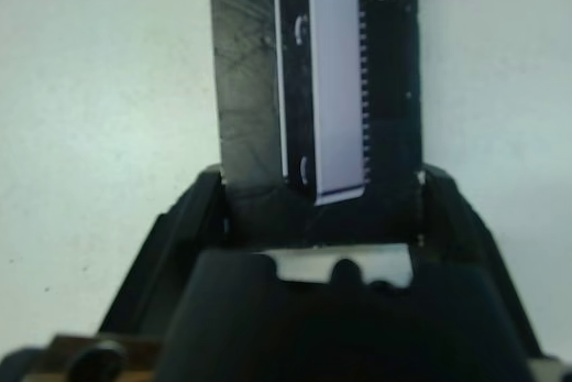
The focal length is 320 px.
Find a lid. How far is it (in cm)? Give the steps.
Pixel: (334, 54)
Endpoints: (218, 91), (419, 84)
Size in the image = √((419 - 218)² + (91 - 84)²) = 201 px
Actual size ≈ 6.1 cm
Distance from the camera = focal length · actual size / size in the image = 320 · 6.1 / 201 = 9.7 cm
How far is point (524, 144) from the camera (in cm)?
13.5
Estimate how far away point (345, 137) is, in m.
0.099
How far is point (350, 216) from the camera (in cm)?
9.9
